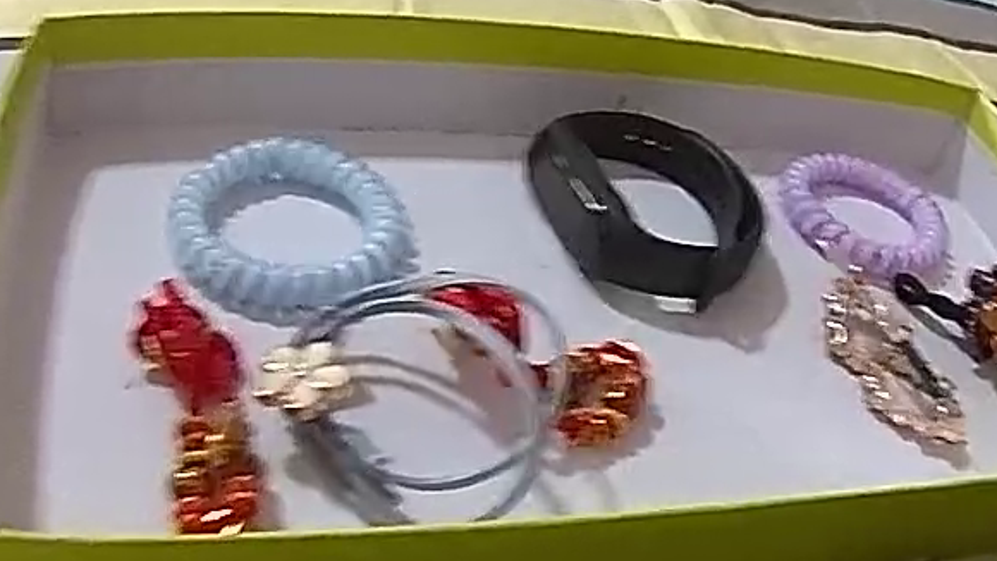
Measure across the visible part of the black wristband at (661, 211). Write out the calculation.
True span ≈ 5.9 cm
Endpoints: (529, 167), (758, 244)
Apparent span = √((758 - 529)² + (244 - 167)²) = 242 px
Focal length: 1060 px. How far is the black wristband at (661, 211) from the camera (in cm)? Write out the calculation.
Distance = focal length × true span / apparent span = 1060 × 5.9 / 242 = 25.8 cm
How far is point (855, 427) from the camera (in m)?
0.240
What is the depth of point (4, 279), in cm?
17.9
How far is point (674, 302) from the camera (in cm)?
24.9
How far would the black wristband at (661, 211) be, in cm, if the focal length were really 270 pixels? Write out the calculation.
Distance = focal length × true span / apparent span = 270 × 5.9 / 242 = 6.6 cm
